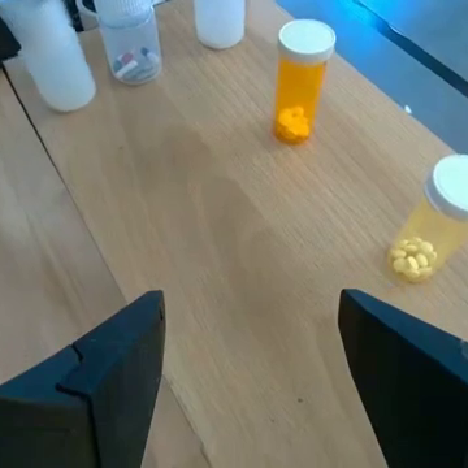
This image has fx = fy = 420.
[request] Sideways and up-down adjustment to point the claw at the orange-yellow bottle seen at (307, 37)?
[reply] right 3.1 centimetres, up 7.4 centimetres
[request] Hey, is the white bottle seen at (220, 34) within 30 centimetres of your fingertips right now? (yes/no)
[reply] yes
[request] How should I move — left/right, up/down — so the gripper aims at the yellow bottle seen at (466, 186)?
[reply] right 7.7 centimetres, up 2.0 centimetres
[request] How much more forward travel do the fingers need to be level with the orange-yellow bottle seen at (307, 37)?
[reply] 12.0 centimetres
[request] How far should I advance the hand so its fingertips are level with the yellow bottle seen at (466, 186)?
[reply] 4.9 centimetres
